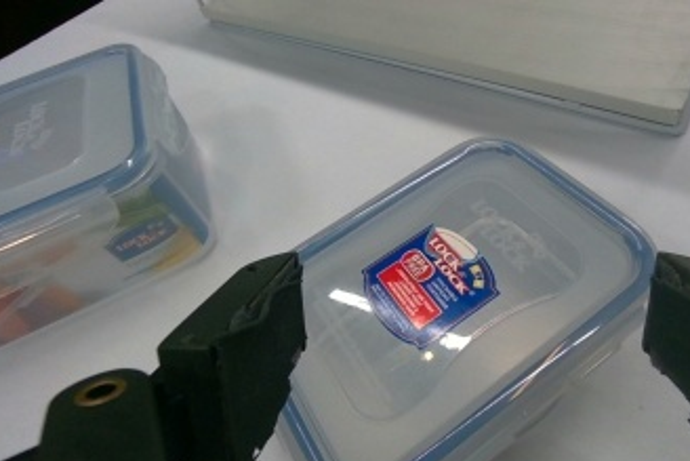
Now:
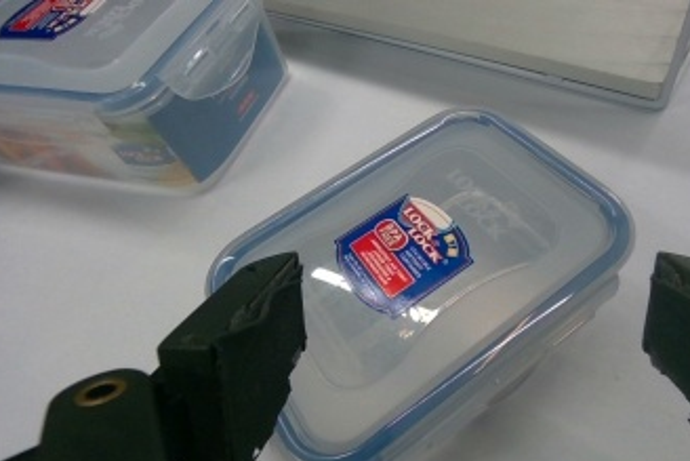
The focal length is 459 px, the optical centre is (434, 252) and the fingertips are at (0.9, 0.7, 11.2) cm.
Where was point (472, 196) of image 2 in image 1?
[497, 227]
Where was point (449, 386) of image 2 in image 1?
[478, 418]
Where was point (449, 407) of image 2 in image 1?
[478, 440]
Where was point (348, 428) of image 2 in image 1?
[378, 460]
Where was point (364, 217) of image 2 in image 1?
[391, 248]
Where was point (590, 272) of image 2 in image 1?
[616, 304]
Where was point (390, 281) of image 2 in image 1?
[417, 312]
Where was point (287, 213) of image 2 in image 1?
[313, 243]
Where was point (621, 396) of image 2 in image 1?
[646, 427]
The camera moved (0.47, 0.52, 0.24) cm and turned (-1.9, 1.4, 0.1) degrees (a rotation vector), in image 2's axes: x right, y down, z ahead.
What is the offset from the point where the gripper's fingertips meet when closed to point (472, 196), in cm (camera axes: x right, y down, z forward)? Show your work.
In image 1: (497, 227)
Lens distortion: small
Without the rotation = (497, 227) rotated by (1.9, -1.4, -0.1) degrees = (486, 212)
Disparity in y = 212 - 196 = 16 px
Pixels from centre = 212 - 252 = -40 px
Depth = (focal length * move down - pixels from centre * move ahead) / disparity = (459 * 0.52 - (-40) * 0.24) / 16 = (238.68 - (-9.6)) / 16 = 248.28 / 16 = 15.5 cm
Right of the camera = (x - centre x) * depth / focal length = (472 - 434) * 15.5 / 459 = 1.3 cm
Down from the camera = (y - centre y) * depth / focal length = (196 - 252) * 15.5 / 459 = -1.9 cm
From the fingertips = (right, down, depth) - fingertips = (1.3, -1.9, 15.5) - (0.9, 0.7, 11.2) = (0.4, -2.6, 4.3) cm
If I closed now, would that point be between the fingertips? no
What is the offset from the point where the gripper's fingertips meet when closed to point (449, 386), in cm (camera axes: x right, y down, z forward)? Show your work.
In image 1: (478, 418)
Lens distortion: small
Without the rotation = (478, 418) rotated by (1.9, -1.4, -0.1) degrees = (467, 401)
Disparity in x = 467 - 449 = 18 px
Pixels from centre = 467 - 434 = 33 px
Depth = (focal length * move right - pixels from centre * move ahead) / disparity = (459 * 0.47 - 33 * 0.24) / 18 = (215.73 - 7.92) / 18 = 207.81 / 18 = 11.5 cm
Right of the camera = (x - centre x) * depth / focal length = (449 - 434) * 11.5 / 459 = 0.4 cm
Down from the camera = (y - centre y) * depth / focal length = (386 - 252) * 11.5 / 459 = 3.4 cm
From the fingertips = (right, down, depth) - fingertips = (0.4, 3.4, 11.5) - (0.9, 0.7, 11.2) = (-0.5, 2.7, 0.3) cm
If I closed now, would that point be between the fingertips? no
